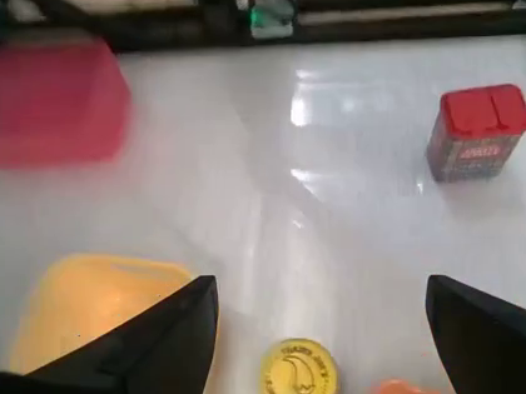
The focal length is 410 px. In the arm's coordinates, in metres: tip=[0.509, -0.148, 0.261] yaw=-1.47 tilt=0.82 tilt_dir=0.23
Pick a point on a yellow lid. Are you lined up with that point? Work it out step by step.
Yellow lid: at (299, 377)
Going straight down, the gripper lands at: (344, 377)
Offset right in the picture ≈ -0.028 m
Offset up in the picture ≈ -0.007 m
Picture right, in the arm's axes = (cos(yaw), sin(yaw)) = (cos(-1.47), sin(-1.47)) = (0.101, -0.995)
Picture up, in the arm's axes = (-sin(yaw), cos(yaw)) = (0.995, 0.101)
Move = offset right × picture right + offset up × picture up = -0.028 × (0.101, -0.995) + (-0.007) × (0.995, 0.101) = (-0.010, 0.027) m
Target = tip + move = (0.509, -0.148) + (-0.010, 0.027) = (0.499, -0.121) m
Distance to move = √((-0.010)² + 0.027²) = 0.029 m
Lined up (within 0.02 m)? 0.029 ≥ 0.02, so no
